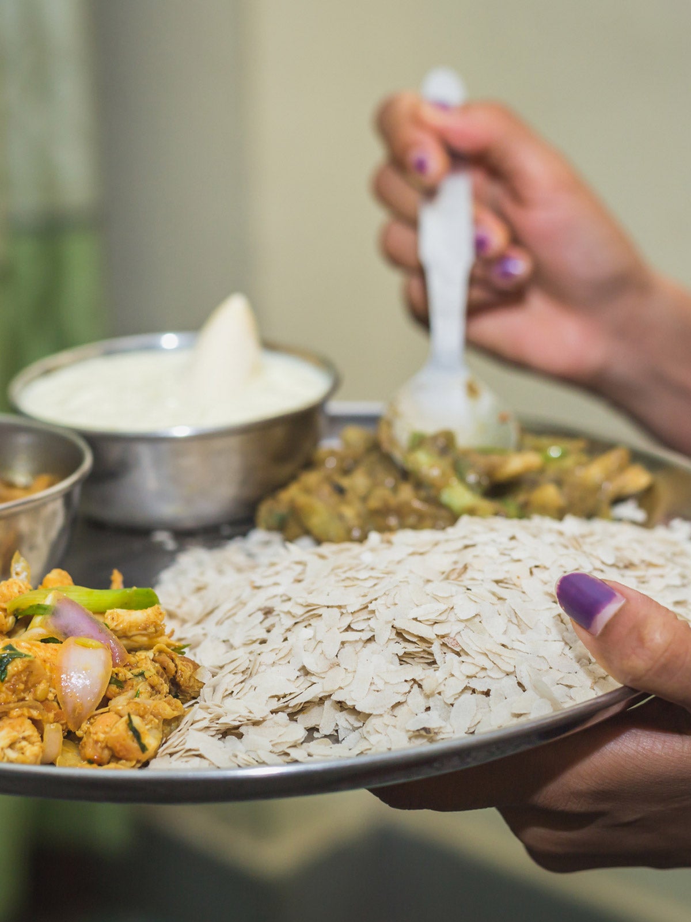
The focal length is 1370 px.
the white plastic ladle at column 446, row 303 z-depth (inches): 20.5
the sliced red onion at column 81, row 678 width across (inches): 0.5
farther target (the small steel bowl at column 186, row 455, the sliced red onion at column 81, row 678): small steel bowl
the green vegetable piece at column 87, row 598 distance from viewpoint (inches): 14.6
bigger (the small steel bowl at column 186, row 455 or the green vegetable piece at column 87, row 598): small steel bowl
